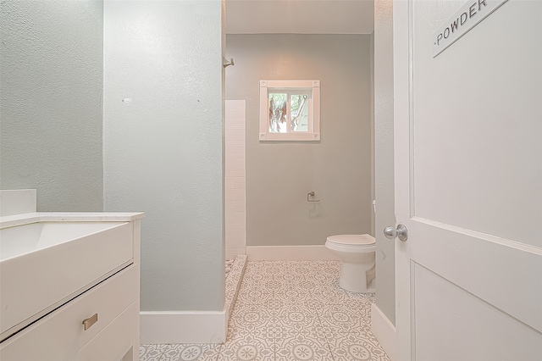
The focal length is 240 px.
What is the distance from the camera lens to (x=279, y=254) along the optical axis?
2.93m

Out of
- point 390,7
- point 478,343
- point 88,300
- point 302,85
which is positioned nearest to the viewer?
point 478,343

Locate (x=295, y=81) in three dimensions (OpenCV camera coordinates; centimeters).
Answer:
(31, -121, 293)

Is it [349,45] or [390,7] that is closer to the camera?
[390,7]

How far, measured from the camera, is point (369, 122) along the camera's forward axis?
294cm

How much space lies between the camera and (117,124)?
1.43 meters

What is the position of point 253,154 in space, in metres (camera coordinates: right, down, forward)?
(-0.21, -0.32, 2.94)

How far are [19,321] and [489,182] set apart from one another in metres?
1.02

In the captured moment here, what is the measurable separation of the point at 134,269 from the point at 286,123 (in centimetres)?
254

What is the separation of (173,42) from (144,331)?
172 cm

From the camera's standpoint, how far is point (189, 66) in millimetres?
1431

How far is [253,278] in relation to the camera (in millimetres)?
2387

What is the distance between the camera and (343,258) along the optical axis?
2100mm

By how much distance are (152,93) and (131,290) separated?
1091 mm

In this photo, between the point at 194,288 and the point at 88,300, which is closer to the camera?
the point at 88,300

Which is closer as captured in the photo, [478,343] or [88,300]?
[478,343]

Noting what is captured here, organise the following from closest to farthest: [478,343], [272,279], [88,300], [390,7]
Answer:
[478,343] → [88,300] → [390,7] → [272,279]

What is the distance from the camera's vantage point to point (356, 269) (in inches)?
82.2

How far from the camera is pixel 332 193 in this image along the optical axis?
9.65ft

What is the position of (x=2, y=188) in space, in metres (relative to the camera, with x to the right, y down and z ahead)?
(-1.00, 0.03, 0.88)

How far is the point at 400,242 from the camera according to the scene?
85 centimetres

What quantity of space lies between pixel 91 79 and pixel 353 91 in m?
2.64

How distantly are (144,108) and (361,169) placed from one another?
242 cm
